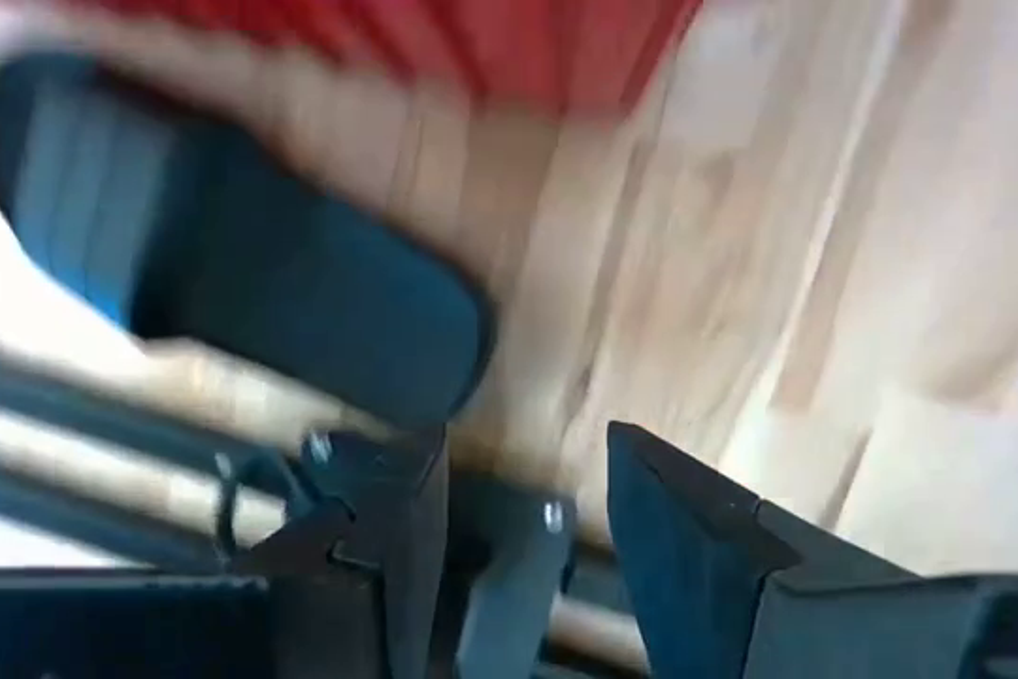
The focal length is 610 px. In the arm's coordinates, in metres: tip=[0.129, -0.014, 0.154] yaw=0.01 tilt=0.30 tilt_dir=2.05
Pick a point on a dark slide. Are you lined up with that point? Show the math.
Dark slide: at (164, 217)
Going straight down, the gripper lands at: (557, 358)
Error right in the image ≈ -0.164 m
Error up in the image ≈ 0.062 m
Image right, in the arm's axes = (cos(yaw), sin(yaw)) = (cos(0.01), sin(0.01)) = (1.000, 0.010)
Image up, in the arm's axes = (-sin(yaw), cos(yaw)) = (-0.010, 1.000)
Move = error right * image right + error up * image up = -0.164 * (1.000, 0.010) + 0.062 * (-0.010, 1.000) = (-0.165, 0.060) m
Target = tip + move = (0.129, -0.014) + (-0.165, 0.060) = (-0.036, 0.046) m
Length of the move = sqrt((-0.165)^2 + 0.060^2) = 0.176 m
Lined up (within 0.02 m)? 0.176 >= 0.02, so no
